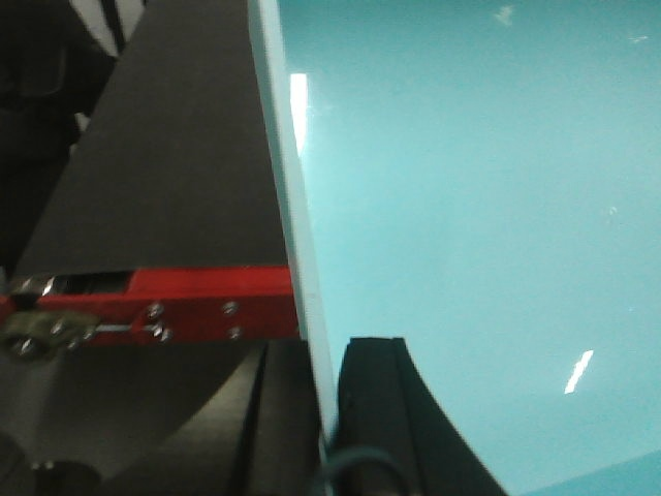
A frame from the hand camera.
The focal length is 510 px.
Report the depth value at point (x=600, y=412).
8.6 inches

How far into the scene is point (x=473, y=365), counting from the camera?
7.8 inches

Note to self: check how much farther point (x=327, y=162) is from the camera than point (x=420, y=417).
4.5 inches

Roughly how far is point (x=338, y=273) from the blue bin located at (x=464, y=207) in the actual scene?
2.5 inches

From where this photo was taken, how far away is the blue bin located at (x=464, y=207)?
8.3 inches

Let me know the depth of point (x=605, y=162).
9.3 inches

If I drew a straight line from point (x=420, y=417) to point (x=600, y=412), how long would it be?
6.9 inches

